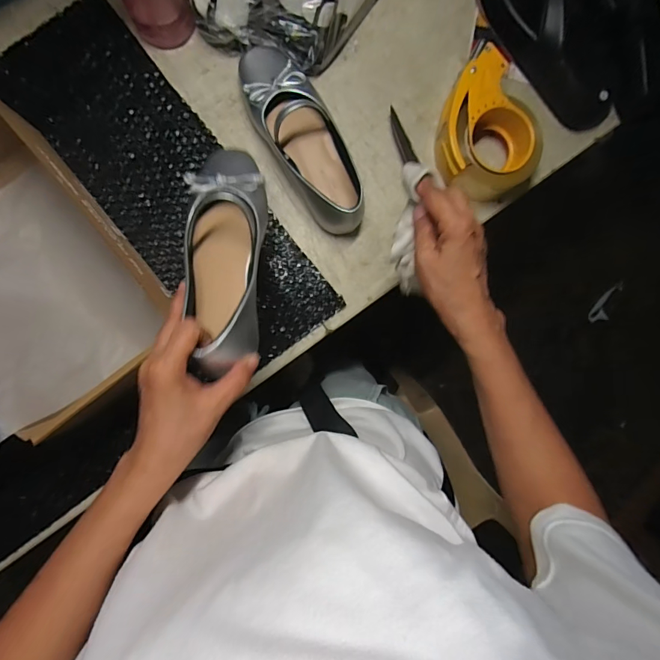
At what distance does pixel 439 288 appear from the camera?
0.332 metres

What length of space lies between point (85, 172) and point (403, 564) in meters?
0.540

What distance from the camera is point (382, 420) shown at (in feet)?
1.389

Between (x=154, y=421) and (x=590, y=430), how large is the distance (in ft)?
5.173

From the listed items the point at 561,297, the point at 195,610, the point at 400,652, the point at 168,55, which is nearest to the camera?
the point at 400,652

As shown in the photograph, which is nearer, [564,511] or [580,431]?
[564,511]

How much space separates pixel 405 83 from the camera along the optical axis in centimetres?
52.3

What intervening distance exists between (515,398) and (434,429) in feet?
1.761

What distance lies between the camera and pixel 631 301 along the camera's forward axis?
49.72 inches

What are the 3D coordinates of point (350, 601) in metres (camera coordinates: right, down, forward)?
(0.009, 0.120, 0.175)

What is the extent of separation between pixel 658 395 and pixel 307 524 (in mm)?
1468

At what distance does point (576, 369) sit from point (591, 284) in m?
0.306

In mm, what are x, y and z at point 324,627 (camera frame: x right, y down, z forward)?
(-2, 126, 169)

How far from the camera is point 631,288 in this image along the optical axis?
4.136 ft

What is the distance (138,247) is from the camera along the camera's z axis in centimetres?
49.1

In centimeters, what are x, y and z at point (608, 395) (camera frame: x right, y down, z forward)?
(95.4, 22.3, 136.6)

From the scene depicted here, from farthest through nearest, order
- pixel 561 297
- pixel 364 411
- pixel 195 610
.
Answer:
1. pixel 561 297
2. pixel 364 411
3. pixel 195 610

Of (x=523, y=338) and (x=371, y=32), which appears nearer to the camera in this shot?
(x=371, y=32)

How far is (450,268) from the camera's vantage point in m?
0.326

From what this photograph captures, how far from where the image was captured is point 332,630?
0.167 meters

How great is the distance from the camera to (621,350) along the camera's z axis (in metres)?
1.306

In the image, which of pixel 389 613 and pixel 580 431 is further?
pixel 580 431

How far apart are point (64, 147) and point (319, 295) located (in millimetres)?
355
